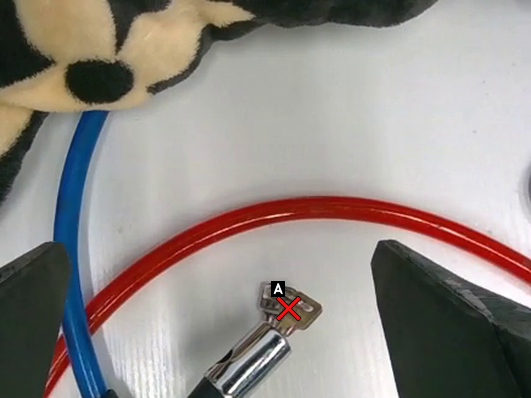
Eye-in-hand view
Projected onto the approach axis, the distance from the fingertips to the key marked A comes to 39mm.
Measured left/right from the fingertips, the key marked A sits 32mm right.
